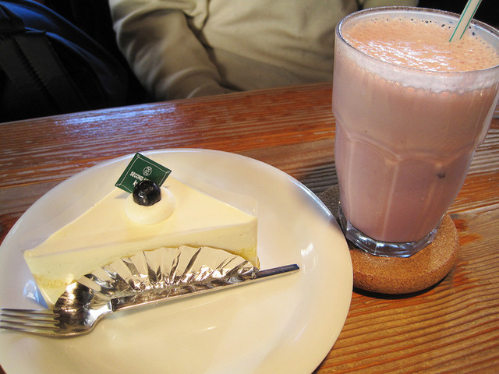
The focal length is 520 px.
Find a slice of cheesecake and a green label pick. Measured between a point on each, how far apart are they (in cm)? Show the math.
Slice of cheesecake: at (134, 238), depth ≈ 29.0 cm
Green label pick: at (142, 173), depth ≈ 30.6 cm
Gap in the image plane ≈ 3.7 cm
Depth gap = 30.6 - 29.0 = 1.6 cm
Distance = sqrt(gap in the image plane^2 + depth gap^2) = sqrt(3.7^2 + 1.6^2) = 4.0 cm
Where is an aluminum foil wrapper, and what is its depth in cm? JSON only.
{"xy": [159, 277], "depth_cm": 31.3}
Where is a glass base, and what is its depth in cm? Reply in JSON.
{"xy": [380, 245], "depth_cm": 32.5}
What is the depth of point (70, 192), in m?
0.33
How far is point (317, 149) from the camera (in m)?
0.42
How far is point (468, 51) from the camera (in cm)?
28.3
